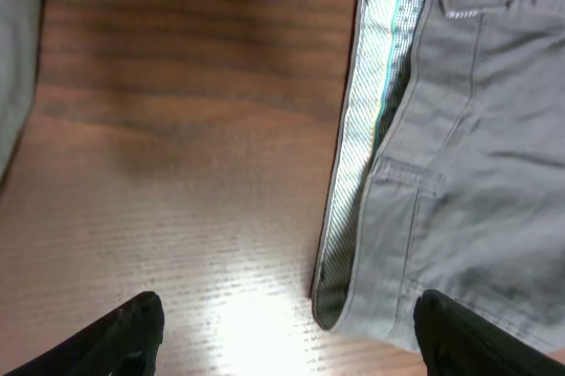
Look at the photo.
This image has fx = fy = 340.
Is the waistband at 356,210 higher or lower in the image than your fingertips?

Higher

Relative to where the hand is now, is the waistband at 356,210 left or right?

Right

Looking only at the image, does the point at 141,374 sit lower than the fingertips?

Yes

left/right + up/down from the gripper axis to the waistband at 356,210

Right 41 millimetres / down 30 millimetres

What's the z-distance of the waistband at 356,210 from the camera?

205 millimetres

